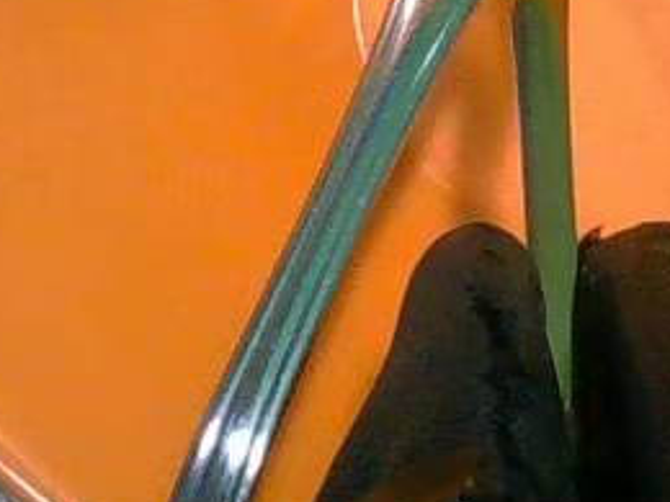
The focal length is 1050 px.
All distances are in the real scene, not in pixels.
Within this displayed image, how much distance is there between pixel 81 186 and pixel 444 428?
0.235 feet

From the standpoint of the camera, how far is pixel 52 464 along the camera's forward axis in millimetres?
110

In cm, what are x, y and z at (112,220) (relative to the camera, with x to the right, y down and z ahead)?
(-2.5, -0.4, 12.6)

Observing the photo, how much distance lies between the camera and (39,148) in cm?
12.6

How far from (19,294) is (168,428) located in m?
0.022

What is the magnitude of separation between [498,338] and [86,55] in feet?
0.251

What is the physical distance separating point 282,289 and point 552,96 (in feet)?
0.123

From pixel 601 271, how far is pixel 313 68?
7.1 centimetres

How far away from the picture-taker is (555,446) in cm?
6.8

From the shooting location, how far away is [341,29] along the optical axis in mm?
148

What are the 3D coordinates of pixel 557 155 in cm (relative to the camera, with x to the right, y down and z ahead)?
(2.5, -1.1, 11.4)

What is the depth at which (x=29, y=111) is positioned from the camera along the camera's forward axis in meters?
0.127

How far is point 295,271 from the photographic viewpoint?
0.117 m

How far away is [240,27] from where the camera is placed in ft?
0.469

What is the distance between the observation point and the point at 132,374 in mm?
119

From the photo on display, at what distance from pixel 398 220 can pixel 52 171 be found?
43mm

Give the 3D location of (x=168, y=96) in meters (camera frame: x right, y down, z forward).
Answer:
(-0.021, -0.020, 0.136)

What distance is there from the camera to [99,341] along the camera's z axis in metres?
0.119
